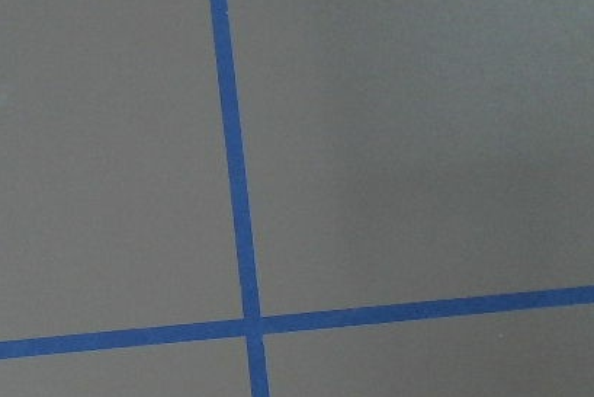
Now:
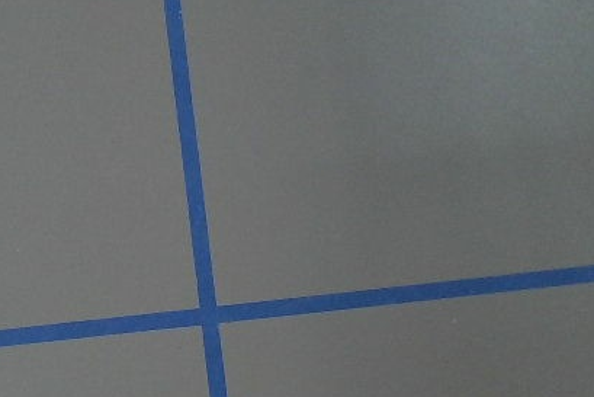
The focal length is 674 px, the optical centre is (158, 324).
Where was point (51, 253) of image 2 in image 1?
[93, 260]
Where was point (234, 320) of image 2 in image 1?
[278, 331]
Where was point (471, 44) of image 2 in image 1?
[522, 53]
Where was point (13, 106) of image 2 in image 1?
[55, 108]
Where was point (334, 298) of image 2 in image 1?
[380, 310]
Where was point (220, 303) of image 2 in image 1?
[264, 314]
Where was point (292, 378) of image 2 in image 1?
[336, 391]
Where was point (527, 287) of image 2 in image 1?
[574, 301]
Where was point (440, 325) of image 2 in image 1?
[486, 338]
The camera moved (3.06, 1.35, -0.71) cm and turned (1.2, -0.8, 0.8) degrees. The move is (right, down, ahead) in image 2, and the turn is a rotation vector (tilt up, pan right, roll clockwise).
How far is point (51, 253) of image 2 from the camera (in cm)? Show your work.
In image 1: (93, 260)
Lens distortion: small
Corrected for the turn = (93, 260) rotated by (-1.2, 0.8, -0.8) degrees = (102, 275)
Parallax in x = 102 - 51 = 51 px
Pixels from centre = 102 - 158 = -56 px
Depth = (focal length * move right - pixels from centre * move ahead) / parallax = (674 * 3.06 - (-56) * (-0.71)) / 51 = (2062.44 - 39.76) / 51 = 2022.68 / 51 = 39.7 cm
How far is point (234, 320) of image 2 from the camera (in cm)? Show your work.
In image 1: (278, 331)
Lens distortion: small
Corrected for the turn = (278, 331) rotated by (-1.2, 0.8, -0.8) degrees = (288, 343)
Parallax in x = 288 - 234 = 54 px
Pixels from centre = 288 - 158 = 130 px
Depth = (focal length * move right - pixels from centre * move ahead) / parallax = (674 * 3.06 - 130 * (-0.71)) / 54 = (2062.44 - (-92.3)) / 54 = 2154.74 / 54 = 39.9 cm
